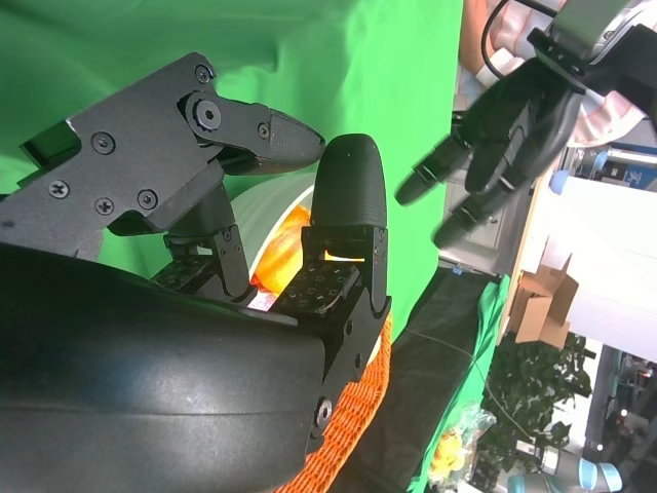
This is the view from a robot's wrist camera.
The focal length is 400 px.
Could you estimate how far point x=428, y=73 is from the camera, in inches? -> 21.8 inches
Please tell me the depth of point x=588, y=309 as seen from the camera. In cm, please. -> 266.9 centimeters
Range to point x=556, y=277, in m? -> 2.551 meters
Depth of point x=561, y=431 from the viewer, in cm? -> 402.7 centimeters
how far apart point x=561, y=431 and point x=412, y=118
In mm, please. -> 4615 millimeters
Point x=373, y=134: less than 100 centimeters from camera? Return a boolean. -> True
